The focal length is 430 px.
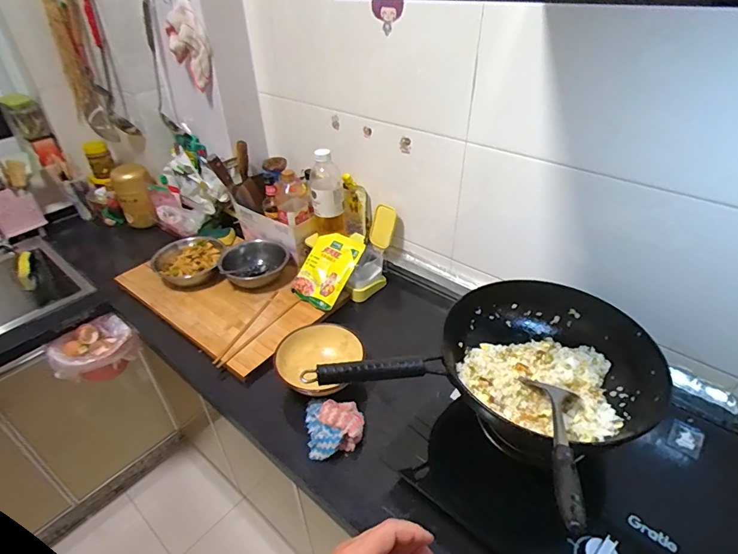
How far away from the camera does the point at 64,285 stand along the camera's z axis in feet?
4.256

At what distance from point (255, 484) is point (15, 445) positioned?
0.667 meters

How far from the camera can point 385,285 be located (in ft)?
3.588

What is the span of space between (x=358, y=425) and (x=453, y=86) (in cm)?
129.4

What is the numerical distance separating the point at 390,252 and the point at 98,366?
30.49 inches

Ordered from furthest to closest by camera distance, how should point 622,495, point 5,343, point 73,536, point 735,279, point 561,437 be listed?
point 73,536 > point 5,343 > point 735,279 > point 622,495 > point 561,437

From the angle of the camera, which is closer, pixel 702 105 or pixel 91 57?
pixel 702 105

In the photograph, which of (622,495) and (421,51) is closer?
(622,495)

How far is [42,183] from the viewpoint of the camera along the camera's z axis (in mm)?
1404

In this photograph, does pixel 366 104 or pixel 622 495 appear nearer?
pixel 622 495

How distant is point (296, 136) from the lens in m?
1.202

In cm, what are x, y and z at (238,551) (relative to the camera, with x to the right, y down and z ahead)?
(-40.7, 85.4, 134.4)

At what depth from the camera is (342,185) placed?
105.8cm

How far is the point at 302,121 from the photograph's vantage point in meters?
1.207

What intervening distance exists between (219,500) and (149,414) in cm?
35.6

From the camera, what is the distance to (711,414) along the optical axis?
2.505 ft

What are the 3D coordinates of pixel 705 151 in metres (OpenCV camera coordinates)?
(0.544, -0.204, 0.698)

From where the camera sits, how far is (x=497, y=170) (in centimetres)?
89.1

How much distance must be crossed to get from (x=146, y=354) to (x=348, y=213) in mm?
736

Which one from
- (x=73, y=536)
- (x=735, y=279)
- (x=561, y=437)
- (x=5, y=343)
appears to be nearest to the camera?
(x=561, y=437)

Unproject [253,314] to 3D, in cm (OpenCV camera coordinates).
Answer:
(-27.2, 8.8, 101.2)

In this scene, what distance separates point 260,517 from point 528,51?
1457 mm

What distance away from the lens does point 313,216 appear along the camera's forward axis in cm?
110.2
